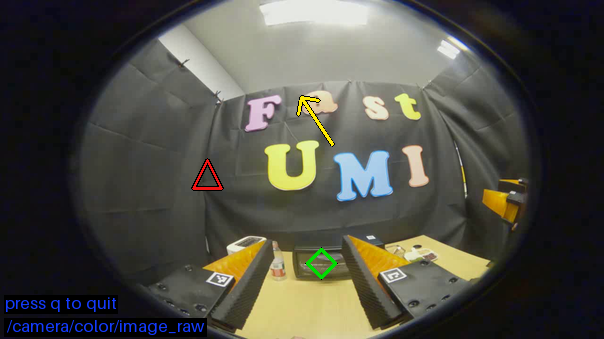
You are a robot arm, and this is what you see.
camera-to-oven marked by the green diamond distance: 50cm
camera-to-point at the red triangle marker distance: 99cm
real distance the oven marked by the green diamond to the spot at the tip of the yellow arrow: 127cm
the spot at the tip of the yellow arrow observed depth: 109cm
